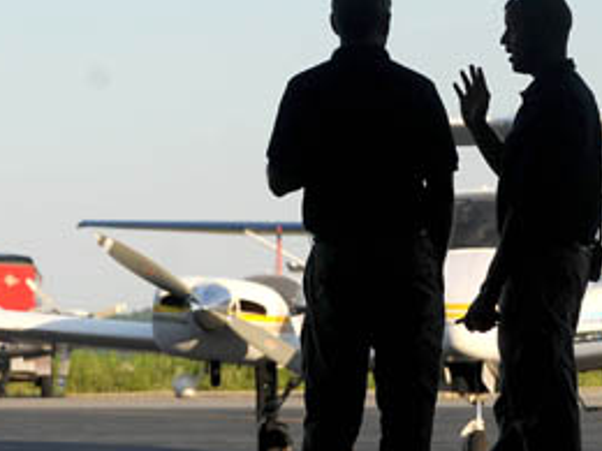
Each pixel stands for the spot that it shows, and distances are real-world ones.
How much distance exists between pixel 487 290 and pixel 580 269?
0.35 m

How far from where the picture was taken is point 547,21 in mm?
7873

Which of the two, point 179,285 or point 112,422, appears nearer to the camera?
point 179,285

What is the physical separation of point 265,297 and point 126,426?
11.7 meters

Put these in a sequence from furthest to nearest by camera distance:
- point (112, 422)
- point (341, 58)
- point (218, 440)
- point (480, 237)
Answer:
1. point (112, 422)
2. point (218, 440)
3. point (480, 237)
4. point (341, 58)

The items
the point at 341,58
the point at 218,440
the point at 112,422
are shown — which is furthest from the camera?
the point at 112,422

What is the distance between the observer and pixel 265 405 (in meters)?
17.7

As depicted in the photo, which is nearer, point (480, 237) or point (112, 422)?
point (480, 237)

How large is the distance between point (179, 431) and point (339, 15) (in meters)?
21.0

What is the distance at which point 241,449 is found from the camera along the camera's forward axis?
2269 centimetres

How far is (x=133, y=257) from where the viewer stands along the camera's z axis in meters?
18.6

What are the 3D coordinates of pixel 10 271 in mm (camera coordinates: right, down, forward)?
(-8094, 1296, 61632)

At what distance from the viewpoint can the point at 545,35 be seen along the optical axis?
7861 millimetres

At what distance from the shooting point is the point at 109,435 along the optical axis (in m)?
26.9

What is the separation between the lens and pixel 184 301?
18.9m

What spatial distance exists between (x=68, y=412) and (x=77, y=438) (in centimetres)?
1060

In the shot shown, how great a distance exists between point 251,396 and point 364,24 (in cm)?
4342

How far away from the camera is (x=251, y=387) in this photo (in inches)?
2141

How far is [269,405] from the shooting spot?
17649mm

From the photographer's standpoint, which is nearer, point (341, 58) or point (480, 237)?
point (341, 58)

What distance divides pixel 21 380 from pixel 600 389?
1437 centimetres

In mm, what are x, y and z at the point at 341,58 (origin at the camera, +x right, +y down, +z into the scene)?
(134, -548, 7219)

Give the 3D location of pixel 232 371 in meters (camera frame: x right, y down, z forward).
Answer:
(-1.84, 3.94, 59.29)
